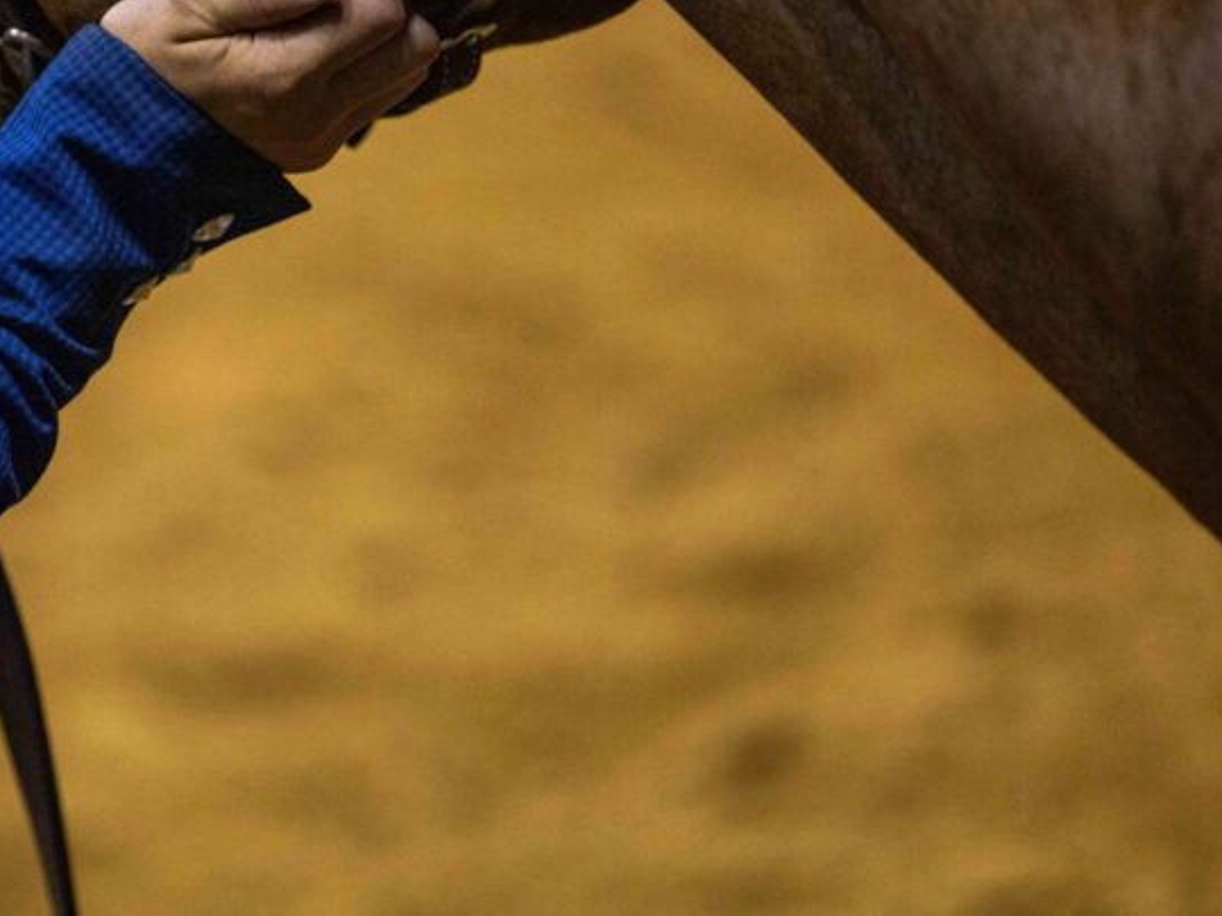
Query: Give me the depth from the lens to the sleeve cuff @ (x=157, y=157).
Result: 148 cm.
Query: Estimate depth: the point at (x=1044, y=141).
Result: 133 cm.
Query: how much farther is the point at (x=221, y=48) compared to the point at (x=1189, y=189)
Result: 20 cm.
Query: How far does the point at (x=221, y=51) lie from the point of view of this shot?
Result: 149 cm.
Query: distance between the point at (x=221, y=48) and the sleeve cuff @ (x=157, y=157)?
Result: 5 cm.
